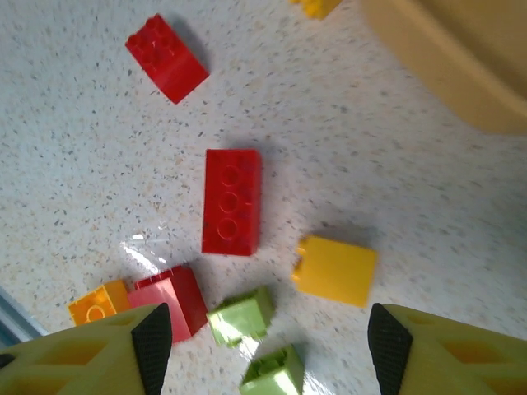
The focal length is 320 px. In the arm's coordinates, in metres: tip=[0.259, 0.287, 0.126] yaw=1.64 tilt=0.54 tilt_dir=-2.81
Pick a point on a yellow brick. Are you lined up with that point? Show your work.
Yellow brick: at (333, 271)
Going straight down, the gripper lands at: (293, 272)
Gap right in the image: about 0.022 m
Gap up in the image: about 0.002 m
Image right, in the arm's axes = (cos(yaw), sin(yaw)) = (cos(1.64), sin(1.64)) = (-0.069, 0.998)
Image up, in the arm's axes = (-sin(yaw), cos(yaw)) = (-0.998, -0.069)
Move = gap right * image right + gap up * image up = 0.022 * (-0.069, 0.998) + 0.002 * (-0.998, -0.069) = (-0.004, 0.022) m
New position = tip + move = (0.259, 0.287) + (-0.004, 0.022) = (0.255, 0.309) m
Distance to move = sqrt((-0.004)^2 + 0.022^2) = 0.022 m
Lined up (within 0.02 m)? 0.022 >= 0.02, so no
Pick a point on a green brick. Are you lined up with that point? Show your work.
Green brick: at (277, 374)
Going straight down, the gripper lands at: (293, 272)
Gap right in the image: about -0.009 m
Gap up in the image: about -0.055 m
Image right, in the arm's axes = (cos(yaw), sin(yaw)) = (cos(1.64), sin(1.64)) = (-0.069, 0.998)
Image up, in the arm's axes = (-sin(yaw), cos(yaw)) = (-0.998, -0.069)
Move = gap right * image right + gap up * image up = -0.009 * (-0.069, 0.998) + (-0.055) * (-0.998, -0.069) = (0.056, -0.005) m
New position = tip + move = (0.259, 0.287) + (0.056, -0.005) = (0.315, 0.282) m
Distance to move = sqrt(0.056^2 + (-0.005)^2) = 0.056 m
Lined up (within 0.02 m)? 0.056 >= 0.02, so no
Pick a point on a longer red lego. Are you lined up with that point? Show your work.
Longer red lego: at (174, 287)
Going straight down, the gripper lands at: (293, 272)
Gap right in the image: about -0.070 m
Gap up in the image: about -0.010 m
Image right, in the arm's axes = (cos(yaw), sin(yaw)) = (cos(1.64), sin(1.64)) = (-0.069, 0.998)
Image up, in the arm's axes = (-sin(yaw), cos(yaw)) = (-0.998, -0.069)
Move = gap right * image right + gap up * image up = -0.070 * (-0.069, 0.998) + (-0.010) * (-0.998, -0.069) = (0.015, -0.069) m
New position = tip + move = (0.259, 0.287) + (0.015, -0.069) = (0.274, 0.218) m
Distance to move = sqrt(0.015^2 + (-0.069)^2) = 0.071 m
Lined up (within 0.02 m)? 0.071 >= 0.02, so no
